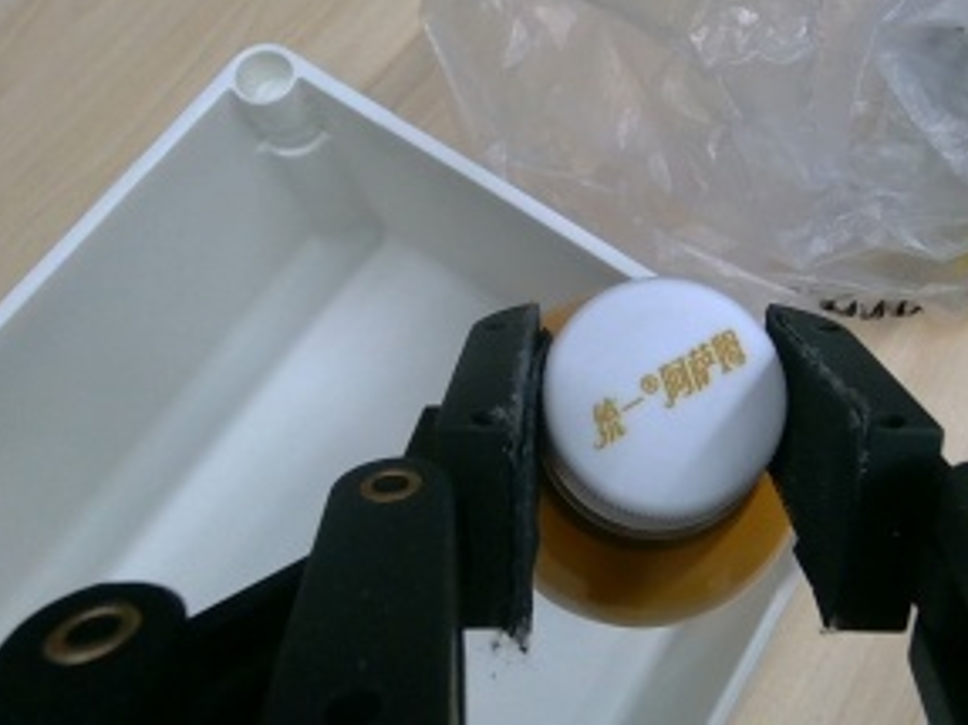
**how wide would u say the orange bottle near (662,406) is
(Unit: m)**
0.027 m

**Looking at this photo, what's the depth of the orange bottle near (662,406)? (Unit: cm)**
9.1 cm

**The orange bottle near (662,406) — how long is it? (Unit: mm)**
50 mm

